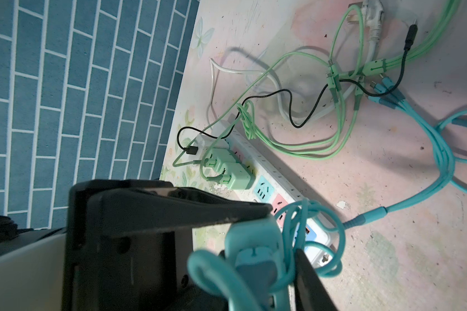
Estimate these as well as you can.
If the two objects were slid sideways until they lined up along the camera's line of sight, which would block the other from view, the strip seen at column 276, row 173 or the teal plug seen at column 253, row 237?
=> the teal plug
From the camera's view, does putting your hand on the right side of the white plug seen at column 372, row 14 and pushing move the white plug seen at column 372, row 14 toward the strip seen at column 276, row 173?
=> yes
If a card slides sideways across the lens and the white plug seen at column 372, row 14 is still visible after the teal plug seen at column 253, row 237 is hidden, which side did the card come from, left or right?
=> left
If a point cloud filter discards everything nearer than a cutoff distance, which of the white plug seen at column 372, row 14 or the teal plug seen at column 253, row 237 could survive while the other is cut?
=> the white plug
